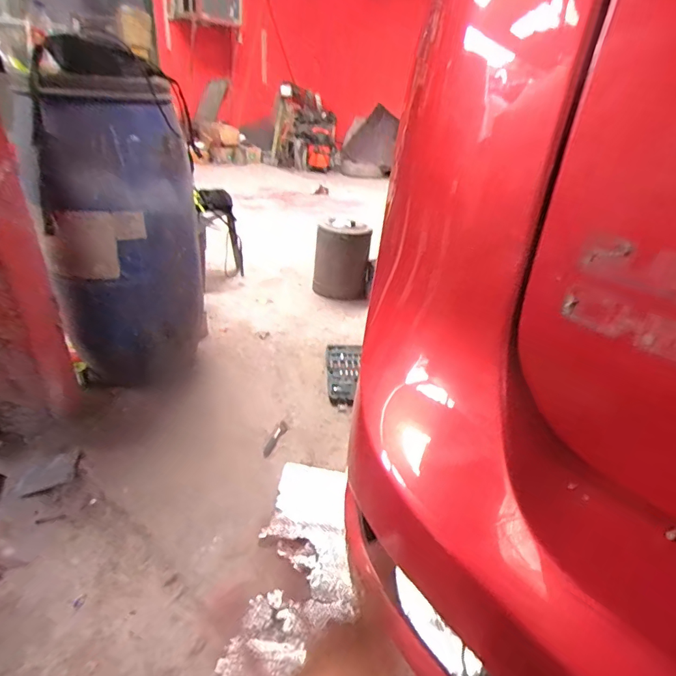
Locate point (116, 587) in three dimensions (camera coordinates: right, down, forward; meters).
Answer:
(-0.498, 0.562, 0.974)

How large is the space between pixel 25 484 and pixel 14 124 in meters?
1.396

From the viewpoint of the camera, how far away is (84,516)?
113.0 cm

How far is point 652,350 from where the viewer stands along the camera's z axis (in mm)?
237

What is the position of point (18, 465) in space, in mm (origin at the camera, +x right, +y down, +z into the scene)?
(-915, 367, 1240)

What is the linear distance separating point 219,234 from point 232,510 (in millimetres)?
1879

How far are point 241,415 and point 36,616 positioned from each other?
721mm

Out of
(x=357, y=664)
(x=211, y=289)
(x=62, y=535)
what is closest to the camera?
(x=357, y=664)

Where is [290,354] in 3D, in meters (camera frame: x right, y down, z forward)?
(-0.215, 0.076, 1.972)

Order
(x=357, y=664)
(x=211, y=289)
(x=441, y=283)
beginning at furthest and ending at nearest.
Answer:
(x=211, y=289) → (x=441, y=283) → (x=357, y=664)

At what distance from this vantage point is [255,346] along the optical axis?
1.962m

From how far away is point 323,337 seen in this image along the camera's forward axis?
211.0 cm

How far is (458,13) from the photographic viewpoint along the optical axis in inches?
13.05

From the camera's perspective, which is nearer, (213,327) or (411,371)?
(411,371)

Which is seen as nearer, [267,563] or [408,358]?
[408,358]

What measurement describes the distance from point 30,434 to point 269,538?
2.788 feet

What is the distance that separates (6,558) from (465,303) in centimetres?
51.0

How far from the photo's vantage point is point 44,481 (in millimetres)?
1227

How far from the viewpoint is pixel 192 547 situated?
1042mm

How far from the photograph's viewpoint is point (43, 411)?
127.4 centimetres

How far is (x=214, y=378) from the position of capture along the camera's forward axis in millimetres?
1682

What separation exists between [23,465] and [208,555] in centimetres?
64.0
